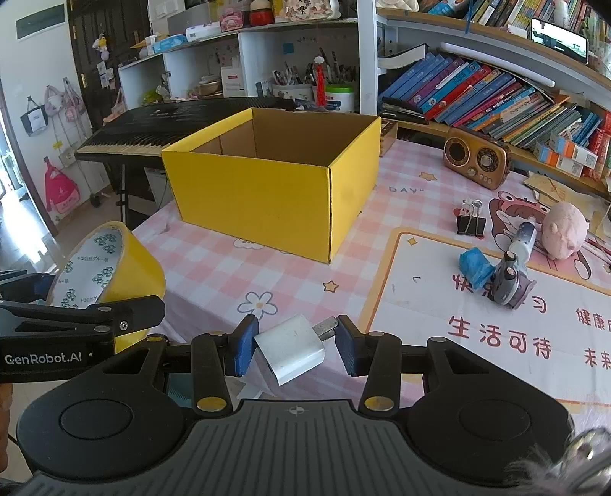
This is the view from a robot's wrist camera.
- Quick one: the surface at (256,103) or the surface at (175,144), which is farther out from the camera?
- The surface at (256,103)
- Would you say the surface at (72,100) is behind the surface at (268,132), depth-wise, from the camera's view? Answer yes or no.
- Yes
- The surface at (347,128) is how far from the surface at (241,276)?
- About 29.2cm
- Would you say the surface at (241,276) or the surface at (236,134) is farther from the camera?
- The surface at (236,134)
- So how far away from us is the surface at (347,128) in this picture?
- About 42.6cm
